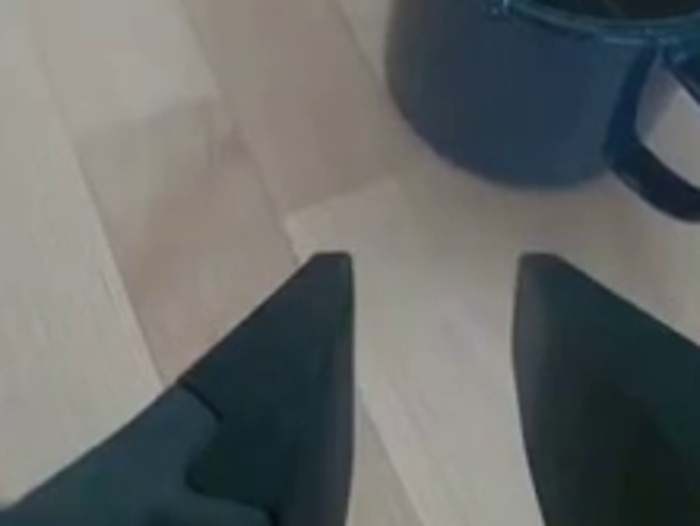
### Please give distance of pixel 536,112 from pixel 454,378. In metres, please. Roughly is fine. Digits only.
0.08

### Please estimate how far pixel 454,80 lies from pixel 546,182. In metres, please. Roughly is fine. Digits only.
0.05

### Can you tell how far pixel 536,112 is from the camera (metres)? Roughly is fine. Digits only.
0.27

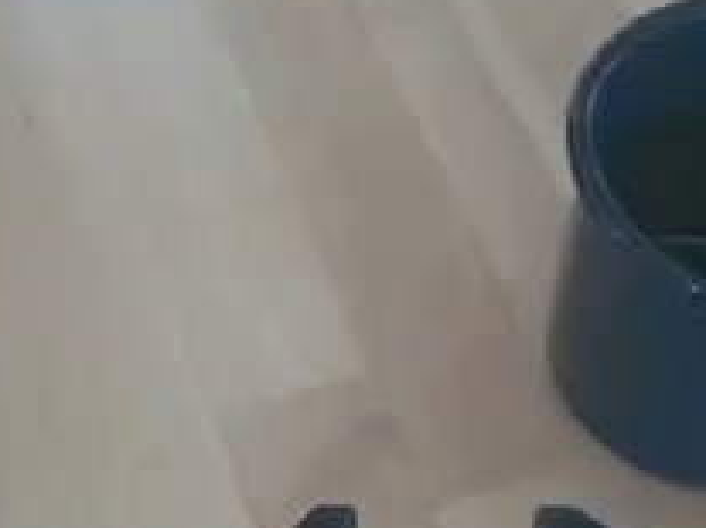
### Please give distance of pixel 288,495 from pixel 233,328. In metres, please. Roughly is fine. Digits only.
0.06

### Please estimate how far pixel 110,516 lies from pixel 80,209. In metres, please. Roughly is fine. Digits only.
0.11

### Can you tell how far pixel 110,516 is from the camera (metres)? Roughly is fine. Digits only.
0.29

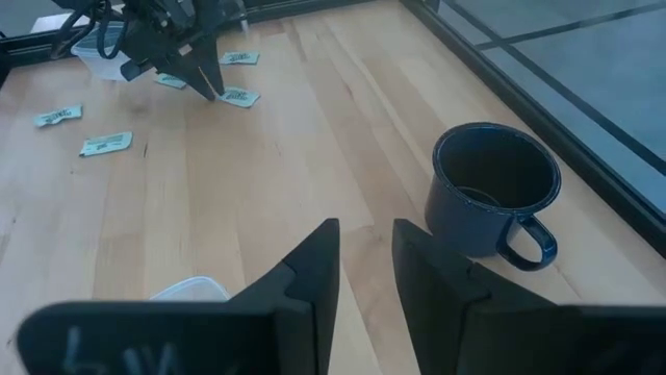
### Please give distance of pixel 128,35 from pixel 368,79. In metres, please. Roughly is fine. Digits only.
0.32

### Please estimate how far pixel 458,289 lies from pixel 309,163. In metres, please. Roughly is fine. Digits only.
0.35

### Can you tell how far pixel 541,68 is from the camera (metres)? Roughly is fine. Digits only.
1.90

